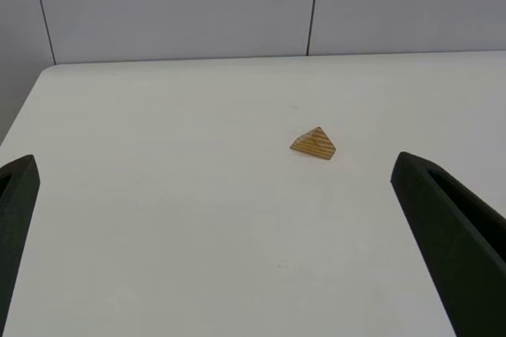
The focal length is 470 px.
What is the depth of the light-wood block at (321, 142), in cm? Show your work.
Physical size ≈ 4.0 cm
Edge pixels: (300, 136), (335, 147)
Apparent size = √((335 - 300)² + (147 - 136)²) = 37 px
Distance = focal length · physical size / apparent size = 470 · 4.0 / 37 = 50.8 cm
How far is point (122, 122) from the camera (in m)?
0.60
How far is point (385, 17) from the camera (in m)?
0.69
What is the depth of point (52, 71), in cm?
71.3
